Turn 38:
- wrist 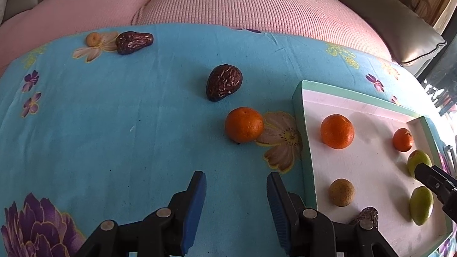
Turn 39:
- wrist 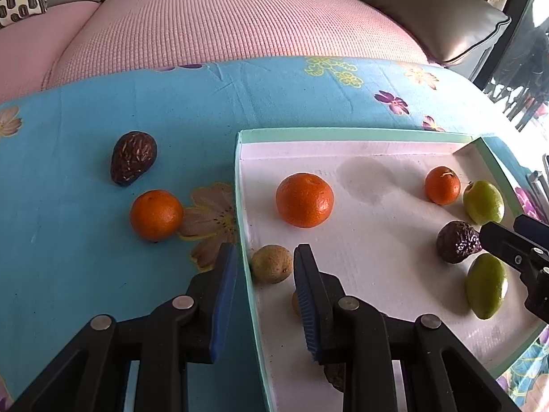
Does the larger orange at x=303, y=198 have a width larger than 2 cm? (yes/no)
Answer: yes
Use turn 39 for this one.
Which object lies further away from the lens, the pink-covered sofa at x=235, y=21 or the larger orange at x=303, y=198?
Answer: Of the two, the pink-covered sofa at x=235, y=21 and the larger orange at x=303, y=198, the farther is the pink-covered sofa.
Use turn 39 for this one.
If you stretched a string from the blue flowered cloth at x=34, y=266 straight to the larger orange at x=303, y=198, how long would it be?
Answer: The direct distance between the blue flowered cloth at x=34, y=266 and the larger orange at x=303, y=198 works out to 20.4 cm.
